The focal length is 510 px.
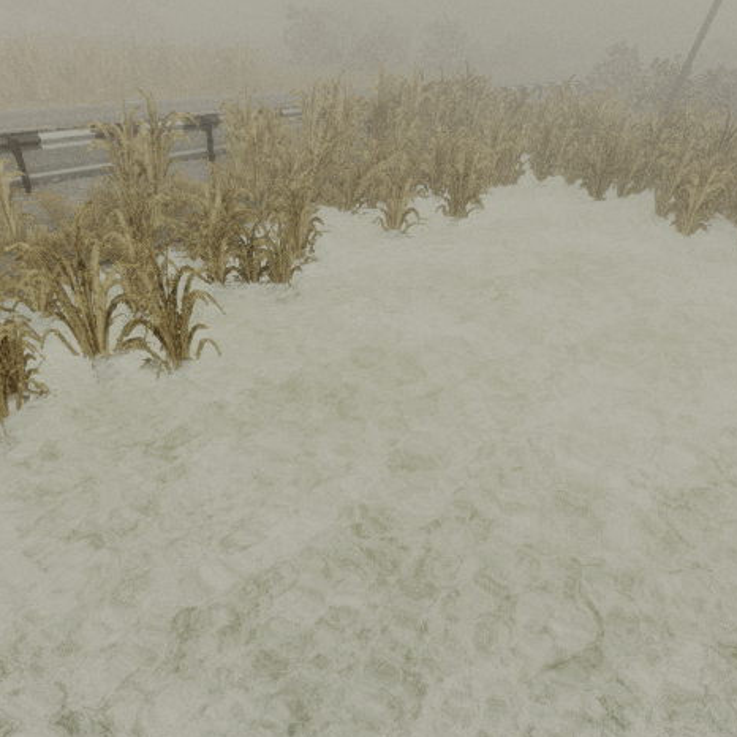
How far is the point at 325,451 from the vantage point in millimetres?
5177

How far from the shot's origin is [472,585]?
4.07 m

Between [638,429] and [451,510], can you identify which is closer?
[451,510]

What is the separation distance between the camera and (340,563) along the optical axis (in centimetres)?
413

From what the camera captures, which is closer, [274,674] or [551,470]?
[274,674]

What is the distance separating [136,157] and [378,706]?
736 centimetres

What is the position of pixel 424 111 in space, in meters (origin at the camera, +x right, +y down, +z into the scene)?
(1.50, -6.96, 13.71)

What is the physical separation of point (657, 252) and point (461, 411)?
696cm

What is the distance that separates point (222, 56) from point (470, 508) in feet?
81.8

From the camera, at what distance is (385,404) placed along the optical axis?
19.4ft

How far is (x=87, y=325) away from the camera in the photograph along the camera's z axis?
505cm

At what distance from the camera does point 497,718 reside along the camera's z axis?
3.30 m

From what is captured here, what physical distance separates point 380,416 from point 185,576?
8.56 ft

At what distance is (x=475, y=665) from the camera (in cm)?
357

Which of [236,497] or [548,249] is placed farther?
[548,249]

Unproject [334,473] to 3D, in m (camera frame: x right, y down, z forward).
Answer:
(-0.34, 1.02, 4.94)

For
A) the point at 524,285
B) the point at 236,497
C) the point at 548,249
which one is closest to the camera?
the point at 236,497

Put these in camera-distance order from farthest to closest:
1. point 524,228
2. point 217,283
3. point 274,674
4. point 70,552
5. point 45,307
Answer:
1. point 524,228
2. point 217,283
3. point 45,307
4. point 70,552
5. point 274,674

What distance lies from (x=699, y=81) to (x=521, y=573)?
81.2 ft

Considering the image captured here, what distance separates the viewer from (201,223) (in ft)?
21.3

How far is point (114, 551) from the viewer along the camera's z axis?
13.2ft

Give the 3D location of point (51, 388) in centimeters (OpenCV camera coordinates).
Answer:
(-362, 22, 565)
